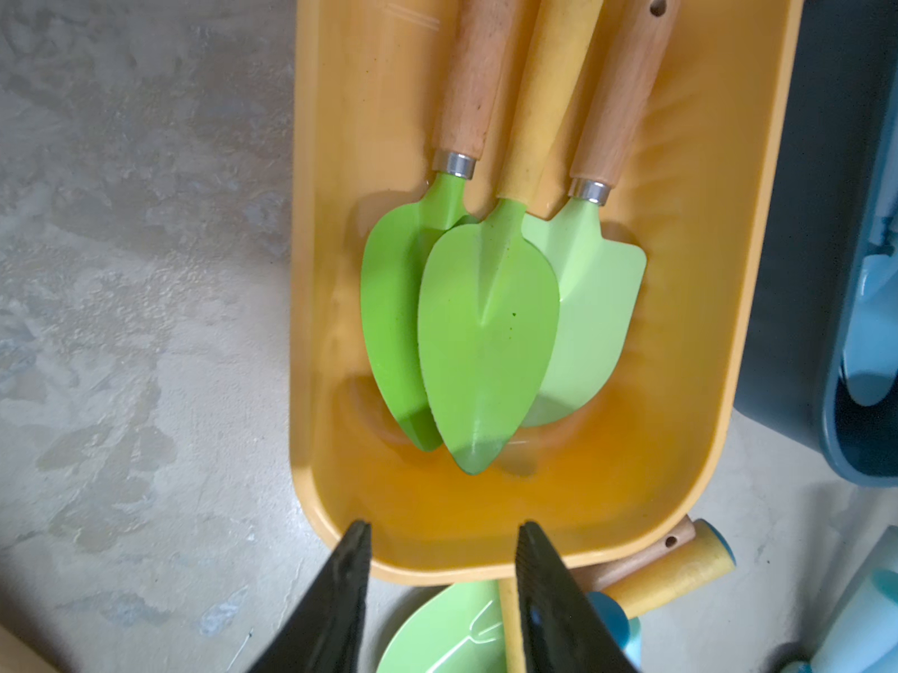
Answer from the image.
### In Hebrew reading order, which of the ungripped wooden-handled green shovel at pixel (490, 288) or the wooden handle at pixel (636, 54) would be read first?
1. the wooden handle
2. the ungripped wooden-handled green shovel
1

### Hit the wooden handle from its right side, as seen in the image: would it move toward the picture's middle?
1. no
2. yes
2

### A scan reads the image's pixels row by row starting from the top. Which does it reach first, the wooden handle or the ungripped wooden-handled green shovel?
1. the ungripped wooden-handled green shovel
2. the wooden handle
2

